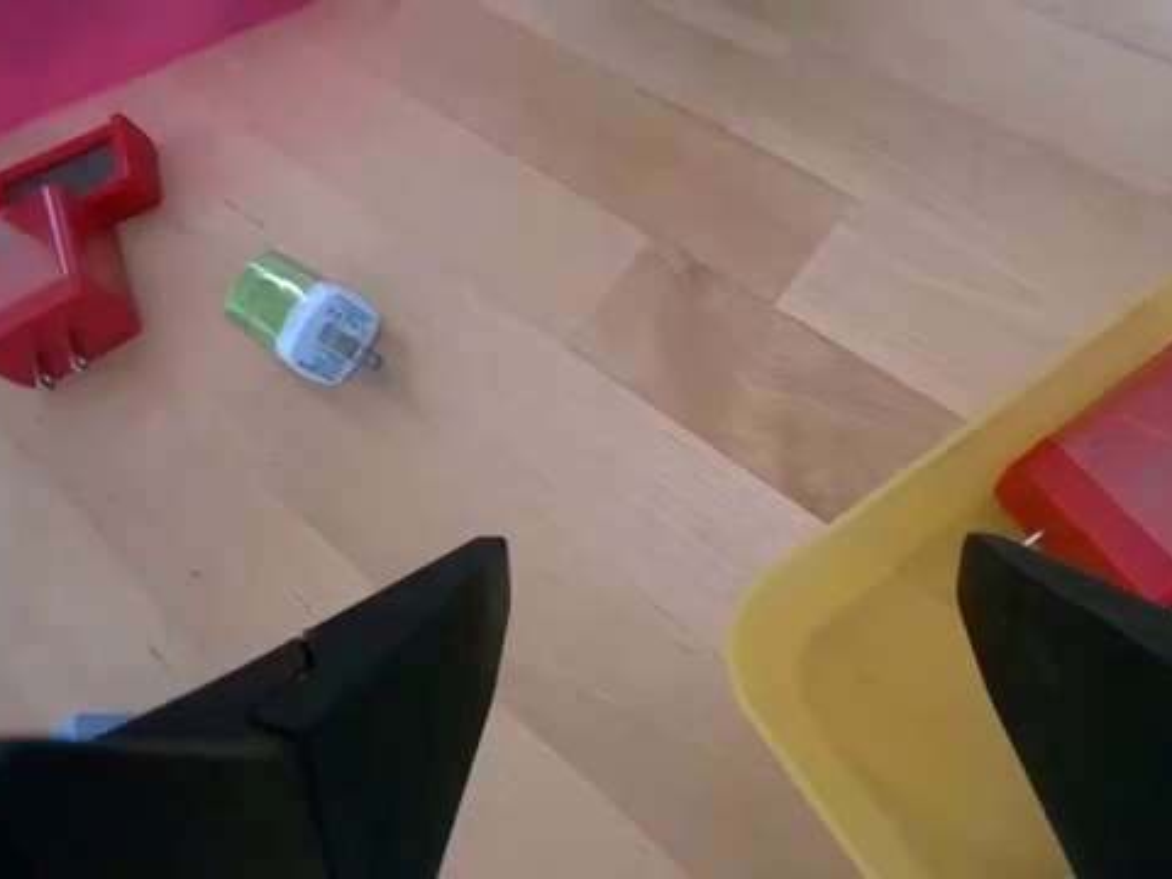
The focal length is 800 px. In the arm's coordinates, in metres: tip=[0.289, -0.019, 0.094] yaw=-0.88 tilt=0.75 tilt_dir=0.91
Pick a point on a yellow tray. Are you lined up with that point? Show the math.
Yellow tray: pixel (872, 660)
Going straight down, the gripper lands at: (794, 655)
Error right in the image ≈ 0.021 m
Error up in the image ≈ -0.002 m
Image right, in the arm's axes = (cos(yaw), sin(yaw)) = (cos(-0.88), sin(-0.88)) = (0.637, -0.771)
Image up, in the arm's axes = (-sin(yaw), cos(yaw)) = (0.771, 0.637)
Move = error right × image right + error up × image up = 0.021 × (0.637, -0.771) + (-0.002) × (0.771, 0.637) = (0.012, -0.017) m
Goal = tip + move = (0.289, -0.019) + (0.012, -0.017) = (0.301, -0.036) m
Length of the move = √(0.012² + (-0.017)²) = 0.021 m
Lined up (within 0.02 m)? 0.021 ≥ 0.02, so no
